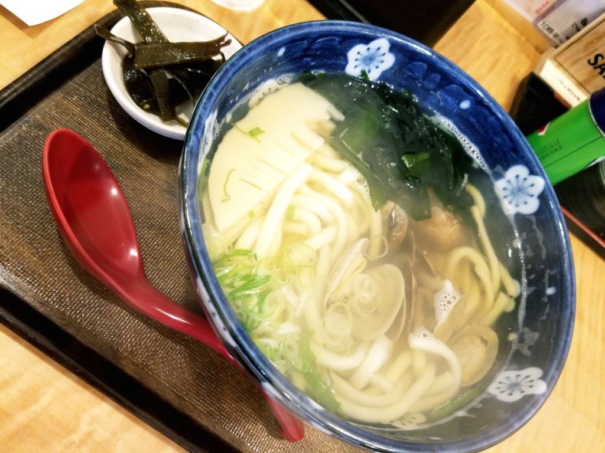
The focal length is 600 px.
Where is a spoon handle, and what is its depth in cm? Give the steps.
Location: (199, 332)
Edges: (116, 284), (302, 430)
Apparent size = √((302 - 116)² + (430 - 284)²) = 236 px
Actual size ≈ 10.5 cm
Depth = focal length × actual size / apparent size = 600 × 10.5 / 236 = 26.7 cm
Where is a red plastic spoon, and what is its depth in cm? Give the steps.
Location: (117, 243)
Edges: (45, 144), (292, 441)
Apparent size = √((292 - 45)² + (441 - 144)²) = 386 px
Actual size ≈ 17.3 cm
Depth = focal length × actual size / apparent size = 600 × 17.3 / 386 = 26.9 cm
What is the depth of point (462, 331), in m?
0.30
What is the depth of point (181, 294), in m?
0.28
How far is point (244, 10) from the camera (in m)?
0.36
